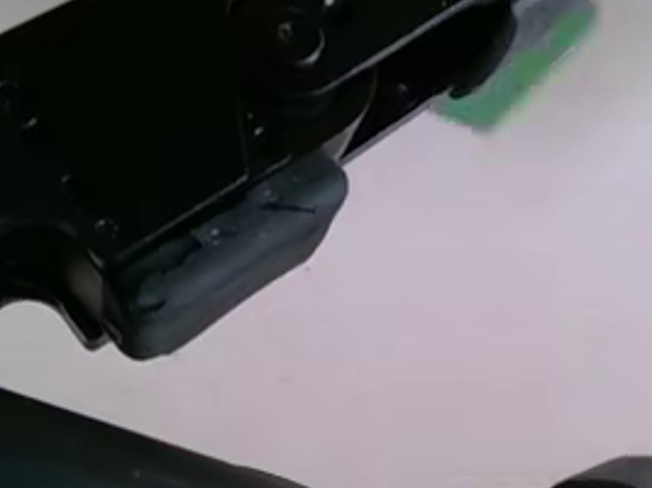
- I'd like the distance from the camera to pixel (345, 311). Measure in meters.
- Roughly 0.453 m from the viewpoint.
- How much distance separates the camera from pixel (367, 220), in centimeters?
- Looks like 39.4 cm.
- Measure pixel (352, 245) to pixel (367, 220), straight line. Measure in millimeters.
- Somewhere around 19 mm.
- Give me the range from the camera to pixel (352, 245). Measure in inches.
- Roughly 16.1 in from the viewpoint.
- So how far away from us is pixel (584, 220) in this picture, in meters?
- 0.403 m or so.
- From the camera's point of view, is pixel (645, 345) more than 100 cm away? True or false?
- False.
